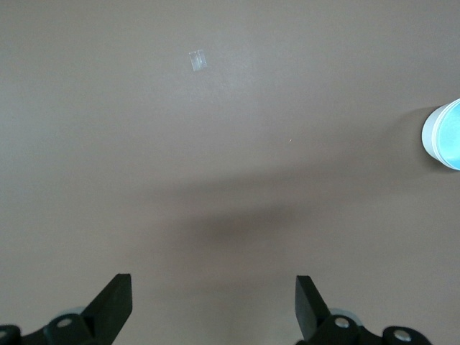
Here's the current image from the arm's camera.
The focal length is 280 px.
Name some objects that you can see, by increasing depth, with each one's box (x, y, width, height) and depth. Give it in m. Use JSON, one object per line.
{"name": "white plastic cup", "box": [422, 99, 38, 71], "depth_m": 0.438}
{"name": "clear tape piece", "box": [189, 50, 18, 21], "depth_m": 0.459}

